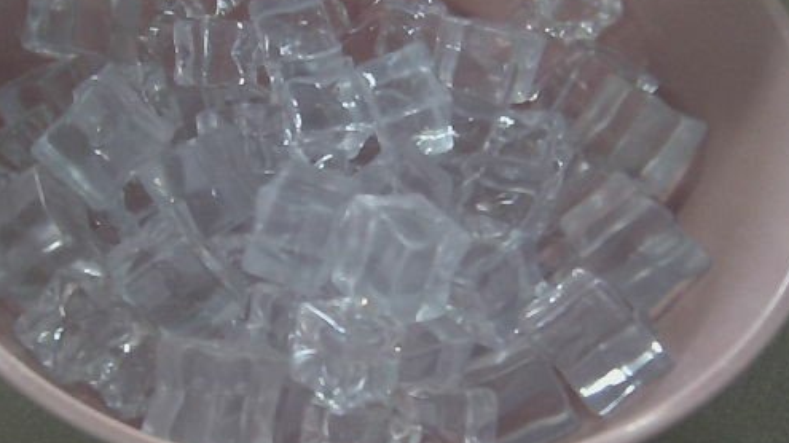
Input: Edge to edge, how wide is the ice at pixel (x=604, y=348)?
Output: Roughly 2.9 cm
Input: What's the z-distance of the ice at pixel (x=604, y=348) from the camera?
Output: Roughly 16.1 cm
